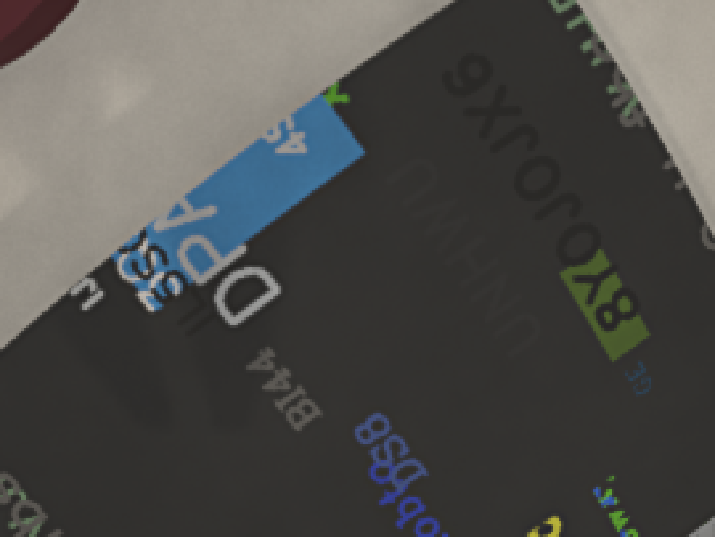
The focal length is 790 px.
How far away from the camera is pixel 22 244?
0.194 metres

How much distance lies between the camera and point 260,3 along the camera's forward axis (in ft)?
0.618

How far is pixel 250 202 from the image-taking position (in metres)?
0.174

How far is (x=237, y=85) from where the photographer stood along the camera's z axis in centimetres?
19.2

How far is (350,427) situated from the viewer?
186 mm

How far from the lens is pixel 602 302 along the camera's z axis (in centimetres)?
18.5

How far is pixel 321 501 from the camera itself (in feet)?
0.619

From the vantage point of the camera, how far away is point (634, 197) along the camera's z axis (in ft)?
0.591
